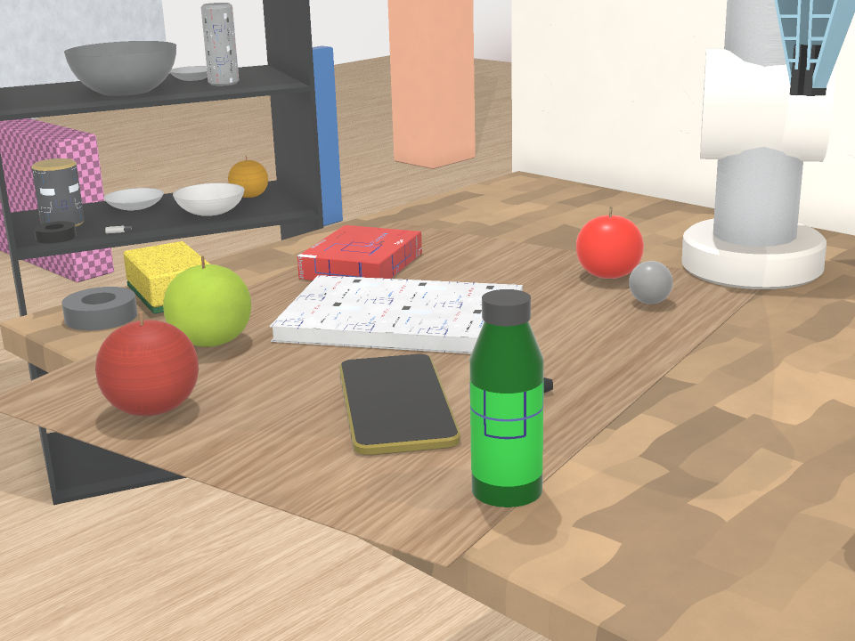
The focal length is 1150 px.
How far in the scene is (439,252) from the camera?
122.5 cm

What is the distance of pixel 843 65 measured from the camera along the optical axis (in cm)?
119.9

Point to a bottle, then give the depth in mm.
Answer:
(506, 403), 701 mm

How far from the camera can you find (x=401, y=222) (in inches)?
52.78

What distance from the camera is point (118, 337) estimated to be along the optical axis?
0.841m

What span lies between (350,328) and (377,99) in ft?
15.650

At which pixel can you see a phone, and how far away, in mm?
[396,405], 853 mm

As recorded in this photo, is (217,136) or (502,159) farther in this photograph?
(217,136)

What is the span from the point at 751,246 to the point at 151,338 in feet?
1.909

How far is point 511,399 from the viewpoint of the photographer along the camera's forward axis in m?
0.700

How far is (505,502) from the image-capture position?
72.6cm

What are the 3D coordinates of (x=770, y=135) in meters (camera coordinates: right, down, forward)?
(0.315, -0.170, 1.052)

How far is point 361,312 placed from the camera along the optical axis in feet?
3.349

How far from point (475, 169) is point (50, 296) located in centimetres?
173.8

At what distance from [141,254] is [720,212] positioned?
1.863ft

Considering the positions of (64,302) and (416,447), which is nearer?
(416,447)

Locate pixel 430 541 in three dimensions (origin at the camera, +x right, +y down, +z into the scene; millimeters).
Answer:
(2, 134, 692)

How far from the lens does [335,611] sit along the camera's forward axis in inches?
66.72

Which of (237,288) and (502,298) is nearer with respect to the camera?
(502,298)
